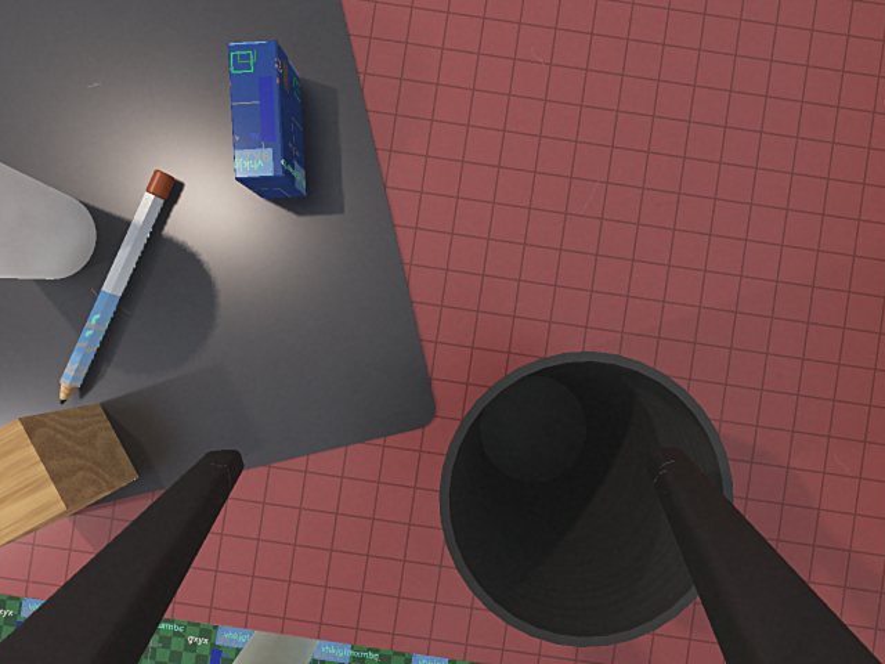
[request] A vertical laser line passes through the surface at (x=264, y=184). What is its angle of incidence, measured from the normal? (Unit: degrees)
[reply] approx. 89°
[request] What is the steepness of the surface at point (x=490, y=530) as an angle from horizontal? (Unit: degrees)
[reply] approx. 83°
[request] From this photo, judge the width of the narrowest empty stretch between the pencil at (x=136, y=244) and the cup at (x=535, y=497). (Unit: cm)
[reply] approx. 19.3 cm
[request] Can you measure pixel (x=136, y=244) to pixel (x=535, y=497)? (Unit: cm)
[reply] approx. 24.1 cm
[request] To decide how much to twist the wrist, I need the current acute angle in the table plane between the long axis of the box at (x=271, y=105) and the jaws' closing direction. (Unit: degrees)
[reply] approx. 87°
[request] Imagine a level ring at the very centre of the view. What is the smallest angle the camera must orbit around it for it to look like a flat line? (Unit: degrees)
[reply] approx. 87°
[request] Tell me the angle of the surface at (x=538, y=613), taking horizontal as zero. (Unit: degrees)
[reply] approx. 83°
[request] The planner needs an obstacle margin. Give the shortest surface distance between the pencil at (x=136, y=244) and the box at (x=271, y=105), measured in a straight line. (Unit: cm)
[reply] approx. 4.4 cm
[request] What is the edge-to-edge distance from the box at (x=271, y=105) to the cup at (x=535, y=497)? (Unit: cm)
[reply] approx. 13.7 cm
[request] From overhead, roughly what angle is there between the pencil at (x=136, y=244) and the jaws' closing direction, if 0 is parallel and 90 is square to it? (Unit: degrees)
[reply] approx. 65°
